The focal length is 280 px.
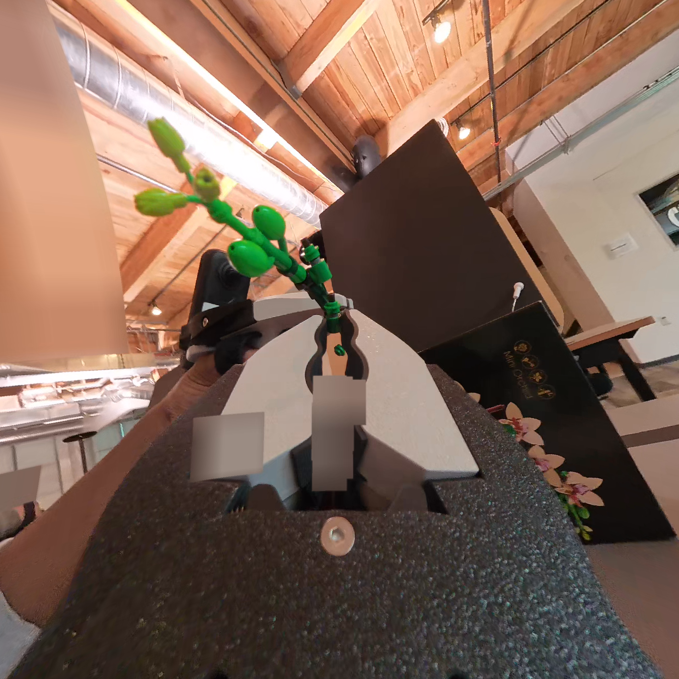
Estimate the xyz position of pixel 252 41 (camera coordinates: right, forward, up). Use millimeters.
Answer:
(-611, 1998, 2090)

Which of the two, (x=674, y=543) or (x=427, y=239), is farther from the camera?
(x=427, y=239)

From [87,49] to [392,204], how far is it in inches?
69.52

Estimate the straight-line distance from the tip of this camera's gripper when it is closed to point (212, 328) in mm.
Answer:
88

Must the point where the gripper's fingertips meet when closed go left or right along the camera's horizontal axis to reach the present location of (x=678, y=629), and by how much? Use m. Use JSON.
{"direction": "right", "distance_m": 0.178}

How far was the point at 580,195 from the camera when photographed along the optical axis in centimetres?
369.7

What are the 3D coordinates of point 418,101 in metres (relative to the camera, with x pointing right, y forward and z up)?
(0.801, 2.873, 2.402)

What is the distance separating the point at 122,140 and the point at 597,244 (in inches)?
205.45

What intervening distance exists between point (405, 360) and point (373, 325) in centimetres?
2.4

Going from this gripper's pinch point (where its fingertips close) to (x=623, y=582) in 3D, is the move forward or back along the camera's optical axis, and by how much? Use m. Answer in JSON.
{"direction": "forward", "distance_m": 0.041}

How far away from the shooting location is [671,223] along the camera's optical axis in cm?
326.8

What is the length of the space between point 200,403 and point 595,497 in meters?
0.296

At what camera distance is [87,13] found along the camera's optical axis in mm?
1628

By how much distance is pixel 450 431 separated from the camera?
0.238 feet

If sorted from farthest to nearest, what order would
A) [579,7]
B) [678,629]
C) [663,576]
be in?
[579,7]
[663,576]
[678,629]

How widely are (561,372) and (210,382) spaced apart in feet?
0.895

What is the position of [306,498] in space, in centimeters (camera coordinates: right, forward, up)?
(-1.4, 11.7, -6.5)

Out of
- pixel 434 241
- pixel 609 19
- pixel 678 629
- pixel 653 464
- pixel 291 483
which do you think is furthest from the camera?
pixel 609 19

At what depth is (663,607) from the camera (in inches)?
6.35

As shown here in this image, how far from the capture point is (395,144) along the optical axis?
9.904ft

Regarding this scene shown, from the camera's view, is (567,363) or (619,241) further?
(619,241)

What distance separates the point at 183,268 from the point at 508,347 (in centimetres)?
454.8

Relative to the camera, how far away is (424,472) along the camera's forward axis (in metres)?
0.063

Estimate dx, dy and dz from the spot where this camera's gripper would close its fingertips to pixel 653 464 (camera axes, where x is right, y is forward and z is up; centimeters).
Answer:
(32.8, 15.3, -14.1)

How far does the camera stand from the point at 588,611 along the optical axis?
0.145 feet

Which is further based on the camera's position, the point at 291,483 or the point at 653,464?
the point at 653,464

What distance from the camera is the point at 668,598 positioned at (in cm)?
16.5
